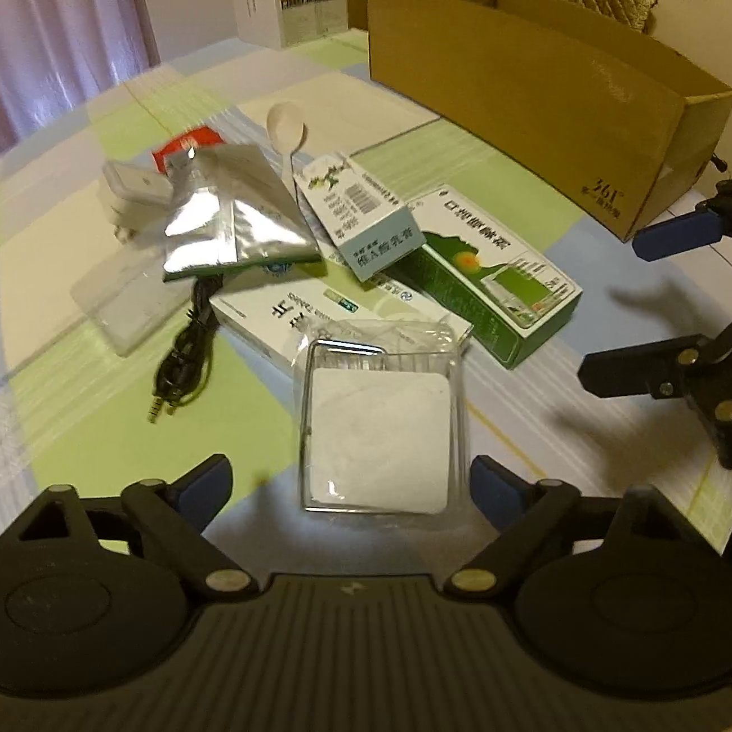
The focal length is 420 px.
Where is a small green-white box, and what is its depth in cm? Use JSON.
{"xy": [373, 230], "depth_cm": 19.1}
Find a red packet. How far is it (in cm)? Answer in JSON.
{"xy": [201, 135], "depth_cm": 32.8}
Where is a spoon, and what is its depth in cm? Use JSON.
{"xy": [285, 125], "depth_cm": 34.1}
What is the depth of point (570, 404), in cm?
20.7
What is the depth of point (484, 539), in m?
0.175
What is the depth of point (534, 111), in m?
0.268
